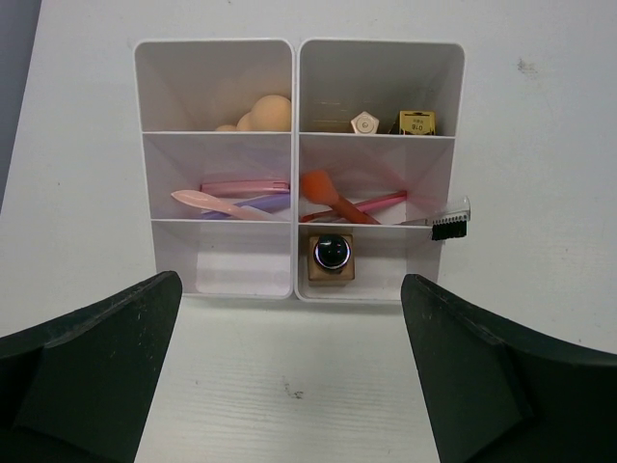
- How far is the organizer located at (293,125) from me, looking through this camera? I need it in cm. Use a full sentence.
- The camera sees the organizer located at (293,125) at a depth of 22.0 centimeters.
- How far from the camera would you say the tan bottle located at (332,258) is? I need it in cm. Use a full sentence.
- The distance between the camera and the tan bottle located at (332,258) comes out to 23.1 centimeters.
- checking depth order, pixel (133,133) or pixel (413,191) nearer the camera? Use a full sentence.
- Of pixel (133,133) and pixel (413,191), the one in front from the camera's view is pixel (413,191).
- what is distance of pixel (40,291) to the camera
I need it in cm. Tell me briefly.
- The scene depth at pixel (40,291) is 33.1 centimeters.
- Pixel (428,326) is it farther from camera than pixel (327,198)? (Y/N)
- N.
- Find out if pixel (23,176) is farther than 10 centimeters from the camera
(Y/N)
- Y.
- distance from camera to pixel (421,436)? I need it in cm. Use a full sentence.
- Judging by eye, pixel (421,436) is 29.5 centimeters from the camera.
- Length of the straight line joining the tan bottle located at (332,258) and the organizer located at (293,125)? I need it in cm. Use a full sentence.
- The distance separating the tan bottle located at (332,258) and the organizer located at (293,125) is roughly 8.2 centimeters.
